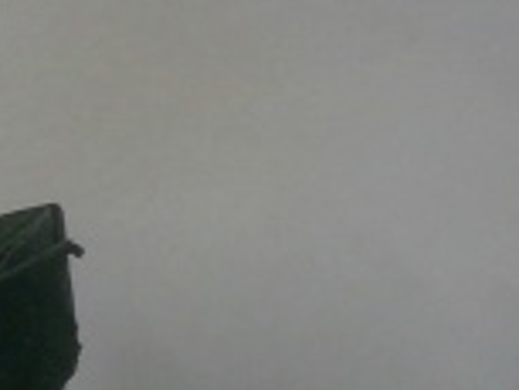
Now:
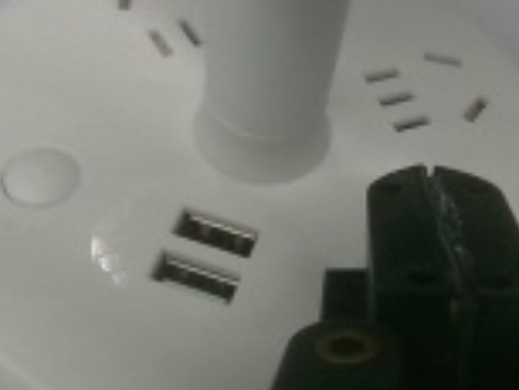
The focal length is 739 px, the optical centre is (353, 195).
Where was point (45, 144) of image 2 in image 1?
out of view
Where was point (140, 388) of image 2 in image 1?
out of view
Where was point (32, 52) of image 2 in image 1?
out of view
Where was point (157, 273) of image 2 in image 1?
out of view
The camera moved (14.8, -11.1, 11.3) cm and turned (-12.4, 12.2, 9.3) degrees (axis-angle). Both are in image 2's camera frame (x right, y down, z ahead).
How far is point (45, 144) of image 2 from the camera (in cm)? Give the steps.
Same point in image 1: out of view, so can't triangulate
Estimated depth ≈ 12.4 cm
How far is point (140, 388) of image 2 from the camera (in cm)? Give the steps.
Same point in image 1: out of view, so can't triangulate
Estimated depth ≈ 10.4 cm
